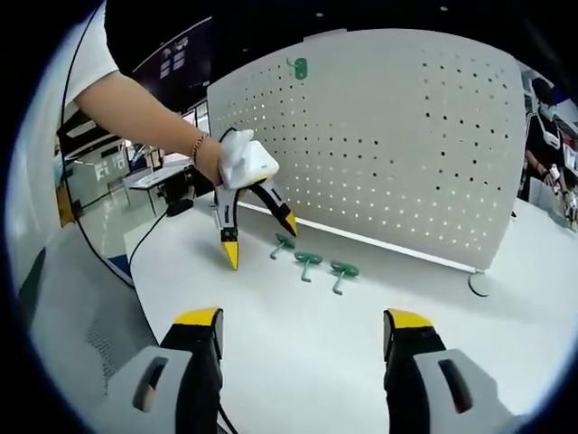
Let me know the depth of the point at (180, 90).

approximately 51.8 cm

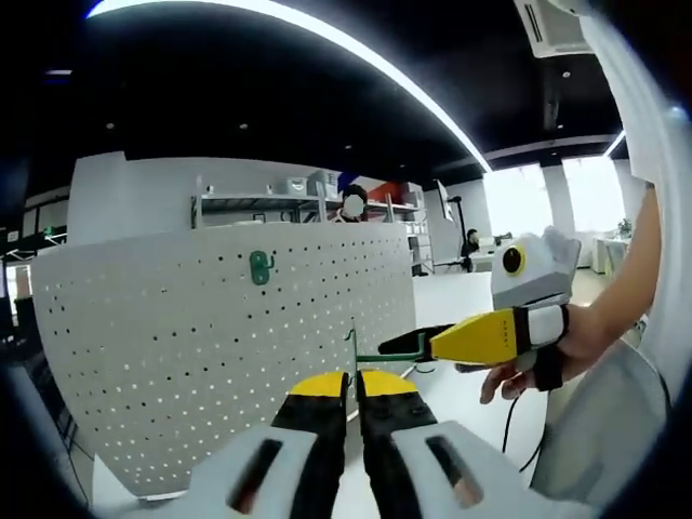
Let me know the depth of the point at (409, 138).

approximately 323.8 cm

